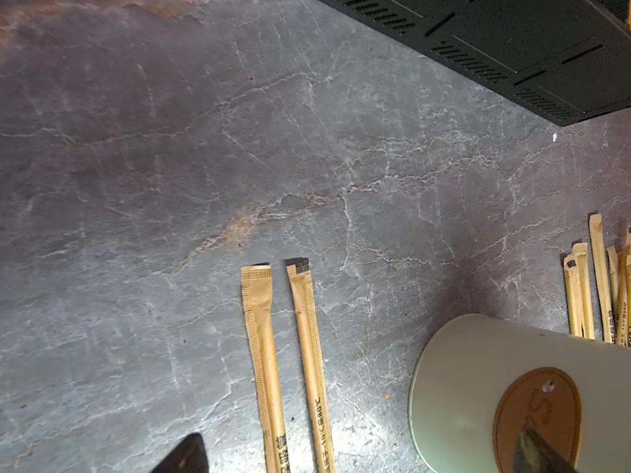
**If we only count the gripper's forward direction, how far is the brown leather-like oval label seen at column 539, row 401 from the fingertips?
Options: 5.6 centimeters | 9.8 centimeters**
5.6 centimeters

**Is the gripper currently to the right of the brown leather-like oval label seen at column 539, row 401, so that it must move left?
Options: Yes | No**
No

